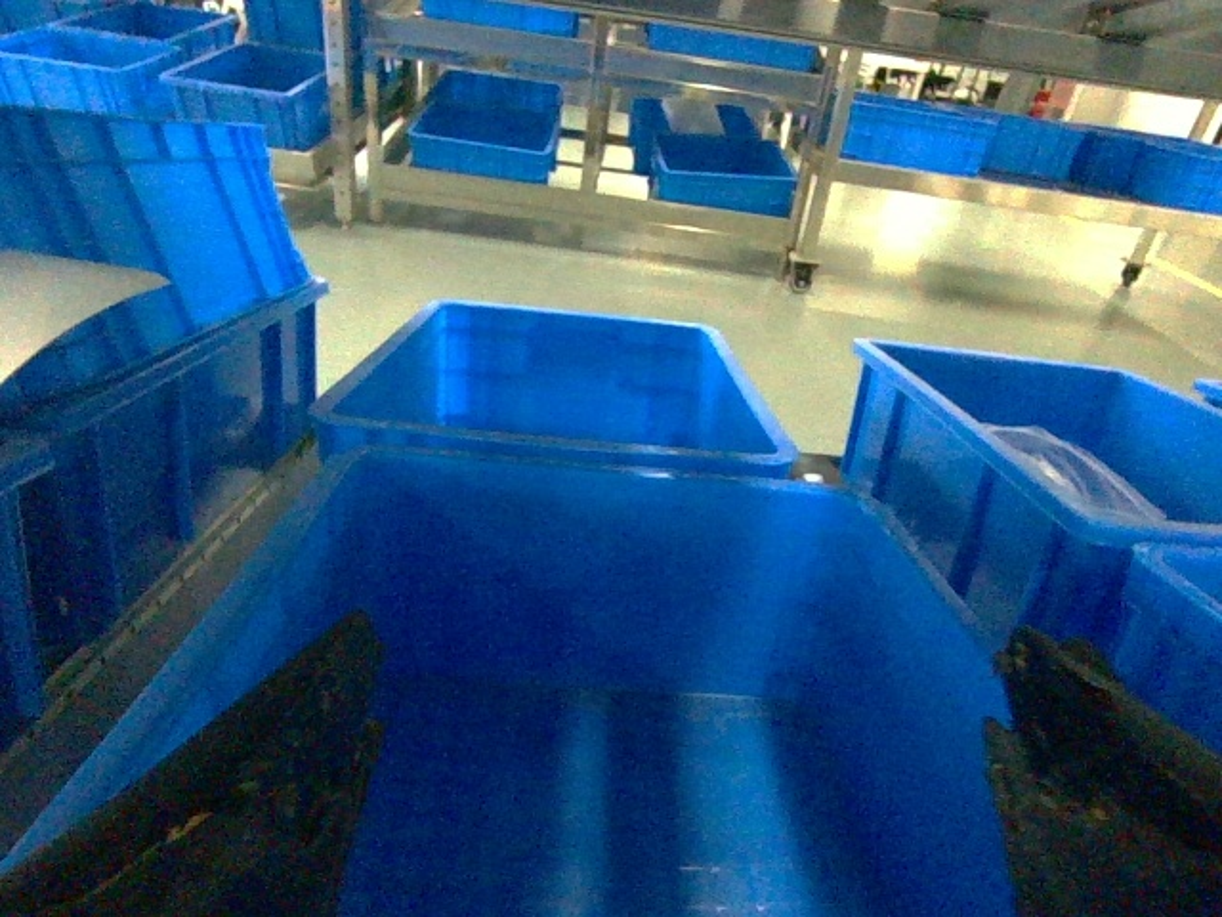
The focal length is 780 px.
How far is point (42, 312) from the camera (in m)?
0.382
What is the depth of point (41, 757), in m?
0.403
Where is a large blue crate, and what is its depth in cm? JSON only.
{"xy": [510, 381], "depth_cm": 87.8}
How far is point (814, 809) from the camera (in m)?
0.437
